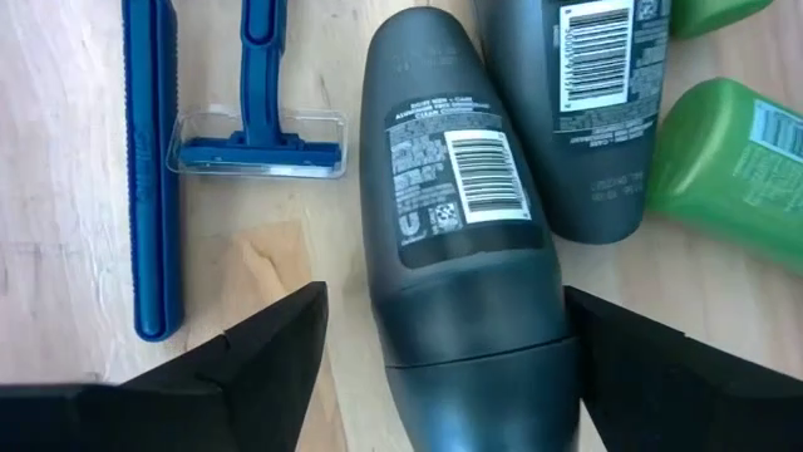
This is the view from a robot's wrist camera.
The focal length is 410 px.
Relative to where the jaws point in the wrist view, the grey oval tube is 2.6cm up.
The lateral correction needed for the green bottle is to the right.
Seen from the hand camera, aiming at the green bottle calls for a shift up.
